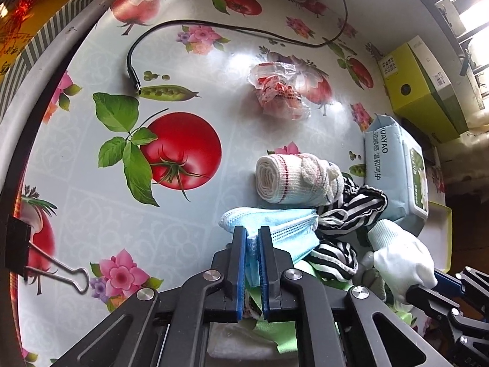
Work out the camera-relative left/right, up/down and forward/back move that takes the white fluffy cloth at (303, 179) to the spot where the blue face mask at (292, 228) is. [cm]
=> Left: 1.1 centimeters, down: 3.5 centimeters, back: 1.3 centimeters
Does the white fluffy cloth at (303, 179) measure narrower than 7 centimeters? (yes/no)
=> Yes
